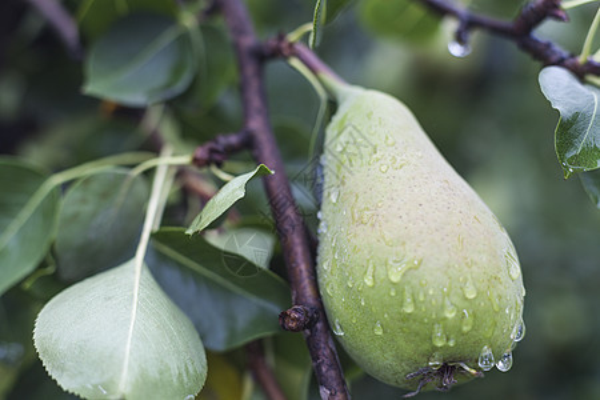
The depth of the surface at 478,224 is 28.6 centimetres.
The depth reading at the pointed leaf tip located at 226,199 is 28.6 centimetres.
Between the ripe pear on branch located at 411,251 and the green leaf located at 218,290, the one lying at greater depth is the green leaf.
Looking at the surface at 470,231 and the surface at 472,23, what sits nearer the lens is the surface at 470,231.
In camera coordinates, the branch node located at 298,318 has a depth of 28.5 centimetres.
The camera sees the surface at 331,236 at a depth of 30.1 centimetres.
